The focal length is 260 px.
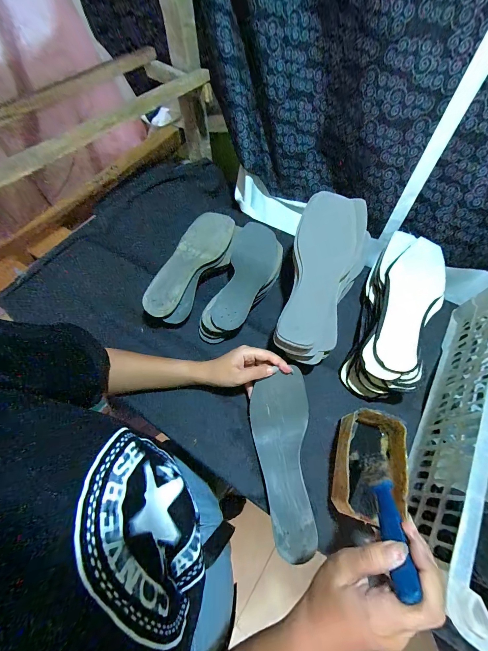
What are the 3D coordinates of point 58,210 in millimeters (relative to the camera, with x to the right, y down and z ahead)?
(-412, -253, 592)

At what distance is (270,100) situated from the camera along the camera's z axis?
0.553 m

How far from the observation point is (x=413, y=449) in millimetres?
363

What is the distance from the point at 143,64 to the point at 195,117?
5.56 inches

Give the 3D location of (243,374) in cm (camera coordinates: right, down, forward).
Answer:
(-0.1, 6.9, 36.1)

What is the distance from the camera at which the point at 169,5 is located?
1.738 feet

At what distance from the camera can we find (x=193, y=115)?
27.10 inches

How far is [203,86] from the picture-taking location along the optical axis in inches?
22.69

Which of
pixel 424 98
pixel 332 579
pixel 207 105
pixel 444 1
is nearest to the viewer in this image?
pixel 332 579

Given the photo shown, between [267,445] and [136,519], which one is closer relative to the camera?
[136,519]

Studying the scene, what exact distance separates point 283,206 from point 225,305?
0.406m

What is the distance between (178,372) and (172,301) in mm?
131

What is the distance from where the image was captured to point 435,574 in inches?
6.84

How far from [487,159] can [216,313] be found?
0.514m

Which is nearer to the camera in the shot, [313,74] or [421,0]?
[421,0]

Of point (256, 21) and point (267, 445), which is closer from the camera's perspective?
point (267, 445)

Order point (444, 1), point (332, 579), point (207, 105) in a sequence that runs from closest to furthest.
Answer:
point (332, 579) < point (444, 1) < point (207, 105)

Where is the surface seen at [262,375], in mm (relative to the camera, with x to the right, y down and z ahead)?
(26, 72, 369)

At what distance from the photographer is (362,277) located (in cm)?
50.5

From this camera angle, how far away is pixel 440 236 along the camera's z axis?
54.6cm

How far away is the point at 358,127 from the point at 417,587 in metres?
0.660

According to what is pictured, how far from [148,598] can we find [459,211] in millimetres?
709

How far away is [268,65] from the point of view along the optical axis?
0.516 m
